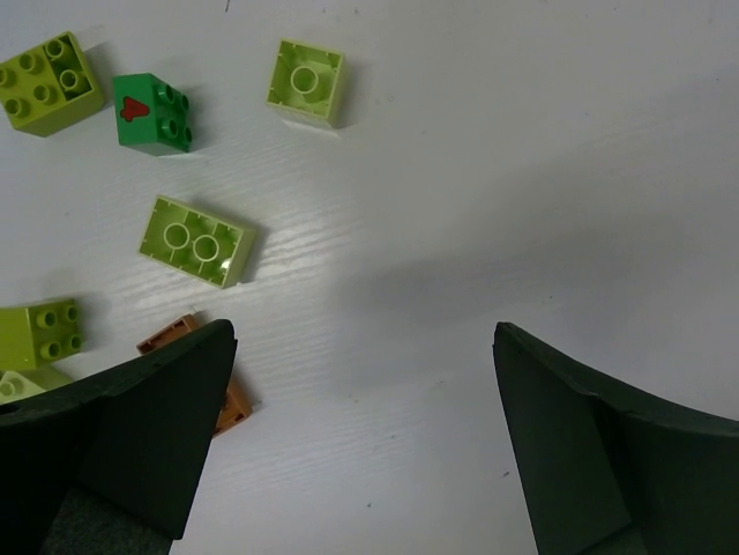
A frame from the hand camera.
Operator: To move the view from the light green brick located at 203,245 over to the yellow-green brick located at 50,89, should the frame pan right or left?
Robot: Left
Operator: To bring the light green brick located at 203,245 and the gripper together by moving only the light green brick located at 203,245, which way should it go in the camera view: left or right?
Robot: Right
